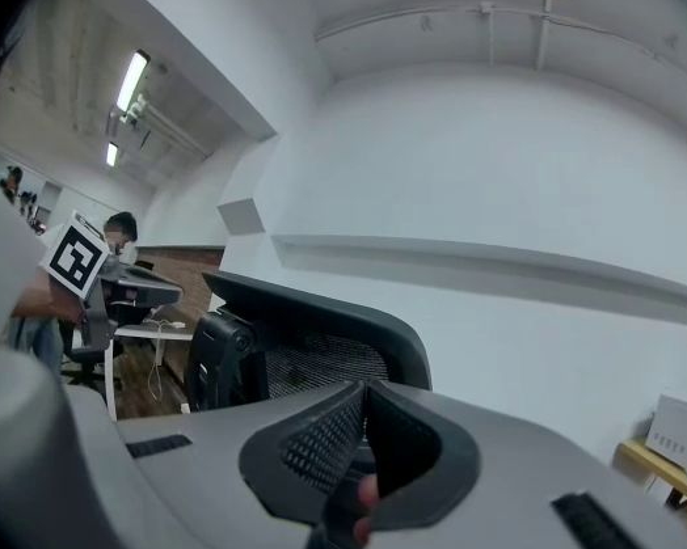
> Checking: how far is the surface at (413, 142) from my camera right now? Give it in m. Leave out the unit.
0.902
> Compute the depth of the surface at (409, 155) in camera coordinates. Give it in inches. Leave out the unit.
35.0
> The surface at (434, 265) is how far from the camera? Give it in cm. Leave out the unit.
83.6
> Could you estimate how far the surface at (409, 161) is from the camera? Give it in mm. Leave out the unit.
878
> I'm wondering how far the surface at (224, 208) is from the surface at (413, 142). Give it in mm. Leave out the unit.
1215
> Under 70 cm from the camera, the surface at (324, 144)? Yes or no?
no
